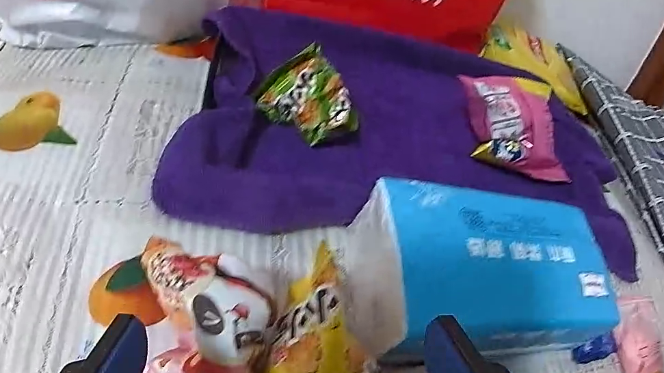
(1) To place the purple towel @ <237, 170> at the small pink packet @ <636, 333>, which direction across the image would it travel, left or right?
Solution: right
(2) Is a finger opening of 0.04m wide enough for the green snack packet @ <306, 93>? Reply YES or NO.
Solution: NO
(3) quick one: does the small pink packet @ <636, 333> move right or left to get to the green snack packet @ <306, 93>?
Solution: left
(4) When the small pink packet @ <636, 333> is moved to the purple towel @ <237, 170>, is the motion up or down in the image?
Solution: up
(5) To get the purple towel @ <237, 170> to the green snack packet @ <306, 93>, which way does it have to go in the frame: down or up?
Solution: up
